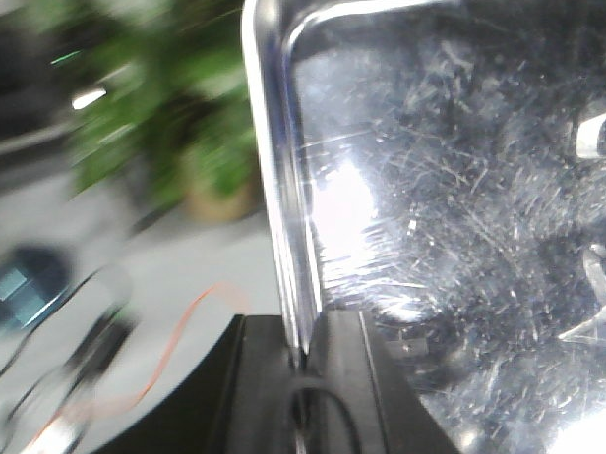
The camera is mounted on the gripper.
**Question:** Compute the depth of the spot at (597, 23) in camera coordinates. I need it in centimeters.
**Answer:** 16.3 centimeters

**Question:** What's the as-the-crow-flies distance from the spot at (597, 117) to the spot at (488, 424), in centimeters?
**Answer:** 10.9 centimeters

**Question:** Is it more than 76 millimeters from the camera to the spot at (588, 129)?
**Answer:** yes

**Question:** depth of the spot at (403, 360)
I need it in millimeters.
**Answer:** 158 millimeters

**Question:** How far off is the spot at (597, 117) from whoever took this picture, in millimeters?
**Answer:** 168 millimeters

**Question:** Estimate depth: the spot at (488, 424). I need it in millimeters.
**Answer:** 164 millimeters

